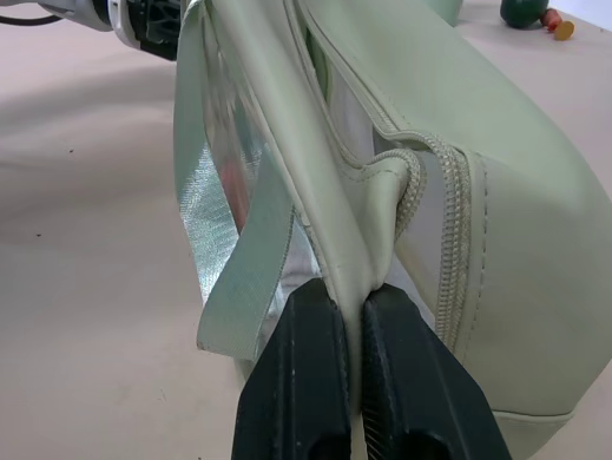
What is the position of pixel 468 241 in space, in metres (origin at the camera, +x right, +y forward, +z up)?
(0.034, 0.098, -0.002)

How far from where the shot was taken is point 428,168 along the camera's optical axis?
97 mm

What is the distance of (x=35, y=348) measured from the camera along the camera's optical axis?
234mm

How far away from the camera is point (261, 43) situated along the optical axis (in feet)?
0.33

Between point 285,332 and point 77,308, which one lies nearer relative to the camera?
point 285,332

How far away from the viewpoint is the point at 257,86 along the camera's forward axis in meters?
0.10

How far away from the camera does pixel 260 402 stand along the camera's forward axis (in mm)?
65

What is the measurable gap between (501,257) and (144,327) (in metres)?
0.20

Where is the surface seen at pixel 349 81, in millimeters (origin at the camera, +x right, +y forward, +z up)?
(12, 130, 41)

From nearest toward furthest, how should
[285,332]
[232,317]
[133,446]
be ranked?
[285,332] → [232,317] → [133,446]

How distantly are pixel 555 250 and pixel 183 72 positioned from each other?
0.17 metres

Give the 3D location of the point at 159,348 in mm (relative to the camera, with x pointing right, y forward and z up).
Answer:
(-75, 238, -61)

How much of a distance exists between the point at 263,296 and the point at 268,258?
13 mm

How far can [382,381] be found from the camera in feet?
0.22

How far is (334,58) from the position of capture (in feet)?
0.44

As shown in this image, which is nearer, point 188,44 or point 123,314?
point 188,44

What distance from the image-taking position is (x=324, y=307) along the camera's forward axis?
79 millimetres

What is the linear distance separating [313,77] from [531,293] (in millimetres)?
70

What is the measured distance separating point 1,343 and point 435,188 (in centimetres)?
24.1

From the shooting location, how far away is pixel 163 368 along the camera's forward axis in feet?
0.75

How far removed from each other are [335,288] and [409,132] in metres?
0.04

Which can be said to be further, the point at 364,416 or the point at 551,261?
the point at 551,261

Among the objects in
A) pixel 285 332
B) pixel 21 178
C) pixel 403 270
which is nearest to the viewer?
pixel 285 332
